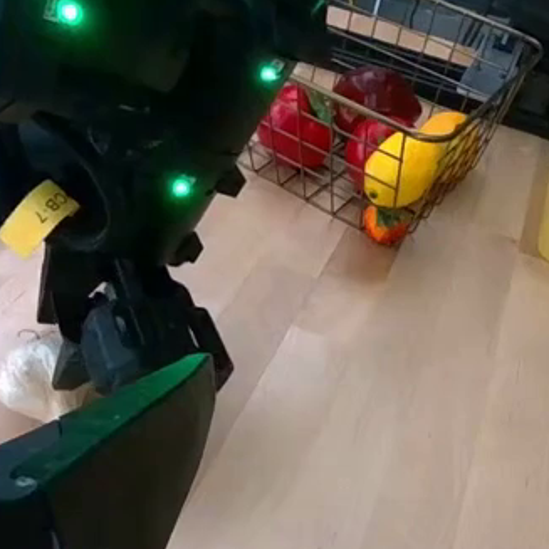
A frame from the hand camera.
Does the white garlic at x=29, y=376 appear on the left or right relative to the tool tip? Answer: Left, no doubt.
Does the TCP fall short of the white garlic at x=29, y=376 after 33 centimetres along its heading? Yes or no? Answer: no
